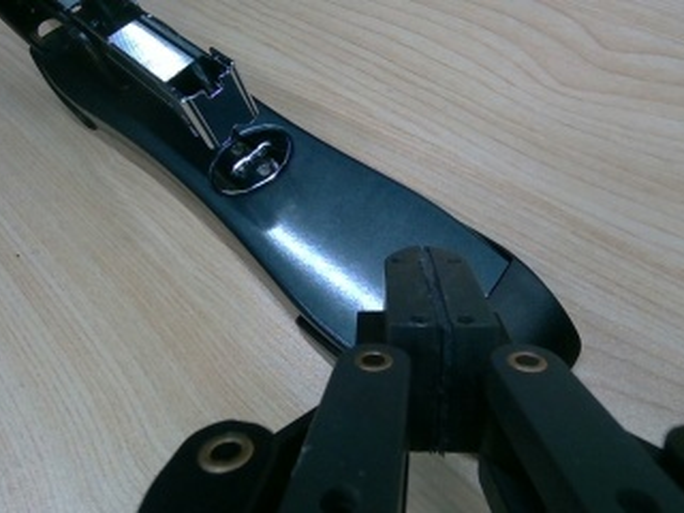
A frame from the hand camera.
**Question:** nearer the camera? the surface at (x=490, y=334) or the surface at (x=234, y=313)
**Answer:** the surface at (x=490, y=334)

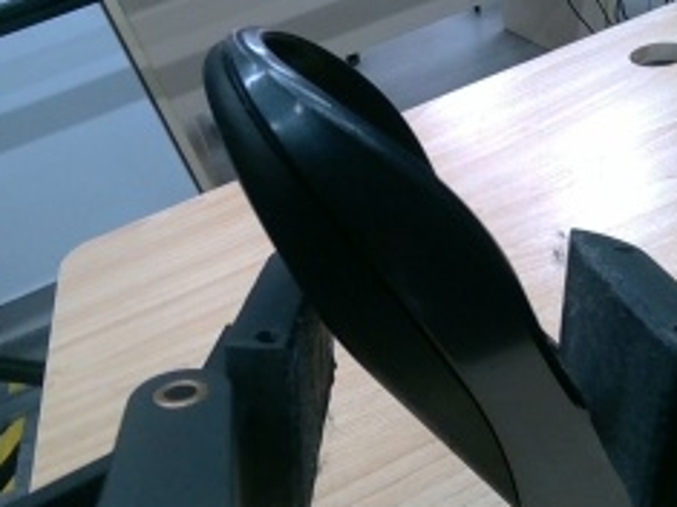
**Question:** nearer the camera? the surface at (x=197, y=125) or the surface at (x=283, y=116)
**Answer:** the surface at (x=283, y=116)

